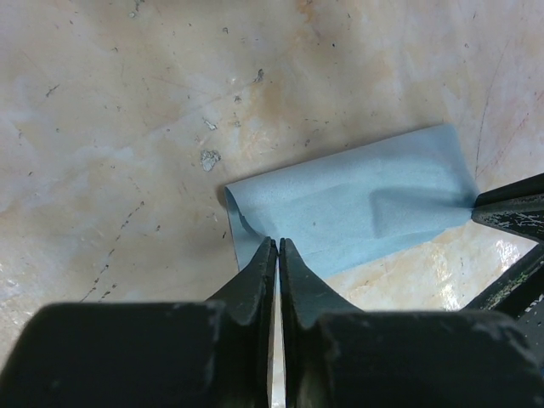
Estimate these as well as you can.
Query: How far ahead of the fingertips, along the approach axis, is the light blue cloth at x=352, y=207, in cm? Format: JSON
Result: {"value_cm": 3}
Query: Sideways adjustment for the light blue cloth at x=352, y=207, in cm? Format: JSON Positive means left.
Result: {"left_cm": -4}
